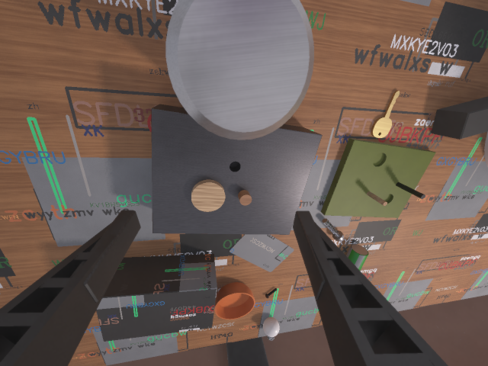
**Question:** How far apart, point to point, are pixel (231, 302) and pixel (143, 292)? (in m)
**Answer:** 0.16

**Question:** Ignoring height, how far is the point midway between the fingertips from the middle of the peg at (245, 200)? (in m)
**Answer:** 0.05

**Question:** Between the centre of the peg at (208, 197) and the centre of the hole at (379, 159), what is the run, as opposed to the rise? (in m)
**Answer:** 0.21

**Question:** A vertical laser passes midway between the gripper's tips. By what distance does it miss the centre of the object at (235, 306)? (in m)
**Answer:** 0.24

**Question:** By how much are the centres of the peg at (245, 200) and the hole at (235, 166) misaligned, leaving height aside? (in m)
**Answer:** 0.03

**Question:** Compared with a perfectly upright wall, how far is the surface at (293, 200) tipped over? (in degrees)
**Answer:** 90

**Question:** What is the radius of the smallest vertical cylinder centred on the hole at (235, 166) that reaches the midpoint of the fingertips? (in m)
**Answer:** 0.02

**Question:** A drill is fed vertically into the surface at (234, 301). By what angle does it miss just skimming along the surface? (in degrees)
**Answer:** 90

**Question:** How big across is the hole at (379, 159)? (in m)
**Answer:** 0.02

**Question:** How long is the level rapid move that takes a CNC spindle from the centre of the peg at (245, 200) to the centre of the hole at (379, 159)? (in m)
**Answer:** 0.18

